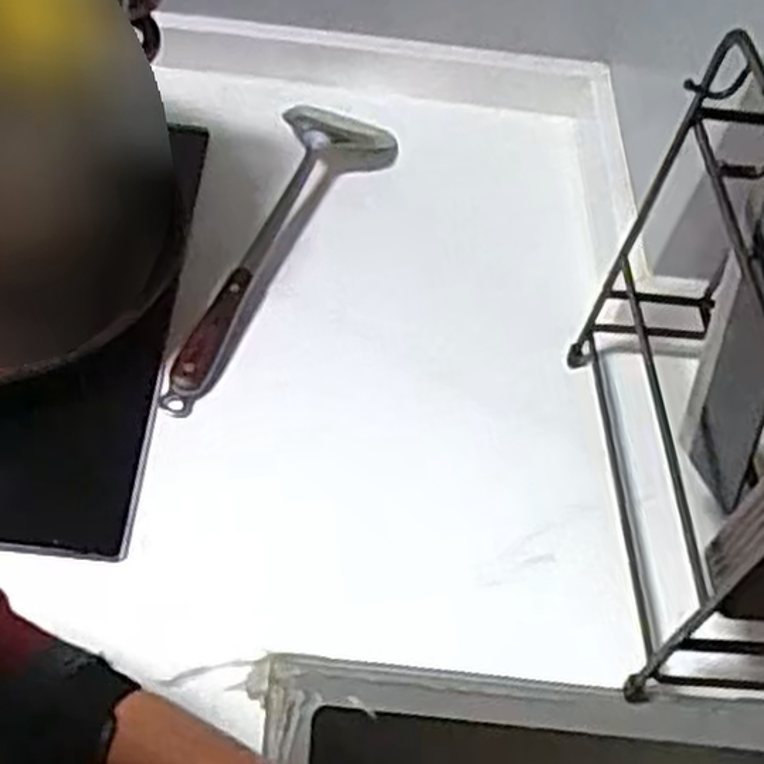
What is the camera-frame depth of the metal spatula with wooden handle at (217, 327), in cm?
80.9
